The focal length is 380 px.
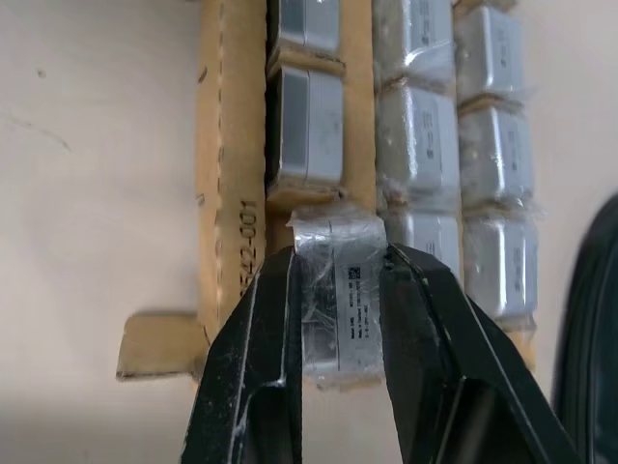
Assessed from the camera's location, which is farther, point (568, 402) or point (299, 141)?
point (568, 402)

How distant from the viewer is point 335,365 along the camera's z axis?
0.096 meters

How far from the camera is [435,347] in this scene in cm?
6.2

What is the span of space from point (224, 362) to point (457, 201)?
0.115 metres

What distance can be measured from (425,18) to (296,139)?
0.241ft

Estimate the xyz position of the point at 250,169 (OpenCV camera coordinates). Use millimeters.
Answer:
(-17, -18, 120)

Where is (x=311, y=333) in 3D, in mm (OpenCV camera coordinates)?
(2, 27, 95)

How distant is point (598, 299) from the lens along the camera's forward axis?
0.733 ft

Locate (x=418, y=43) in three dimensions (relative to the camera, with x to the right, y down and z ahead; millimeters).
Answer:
(42, -67, 140)

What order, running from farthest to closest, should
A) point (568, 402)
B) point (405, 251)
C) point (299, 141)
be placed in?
point (568, 402) > point (299, 141) > point (405, 251)

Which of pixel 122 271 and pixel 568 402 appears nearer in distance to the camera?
pixel 122 271

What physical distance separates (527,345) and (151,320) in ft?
0.481

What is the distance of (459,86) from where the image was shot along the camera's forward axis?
0.533 ft

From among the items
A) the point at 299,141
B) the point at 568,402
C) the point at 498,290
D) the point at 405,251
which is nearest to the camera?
the point at 405,251

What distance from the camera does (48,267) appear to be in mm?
124

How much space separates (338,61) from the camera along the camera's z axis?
0.131 m

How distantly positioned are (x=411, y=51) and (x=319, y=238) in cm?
8.8

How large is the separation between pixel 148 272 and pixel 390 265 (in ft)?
0.284

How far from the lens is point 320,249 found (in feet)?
0.304

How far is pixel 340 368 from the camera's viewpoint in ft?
0.316

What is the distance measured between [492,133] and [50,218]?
0.168 meters

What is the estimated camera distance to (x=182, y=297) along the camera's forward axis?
136mm

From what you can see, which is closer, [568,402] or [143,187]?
[143,187]
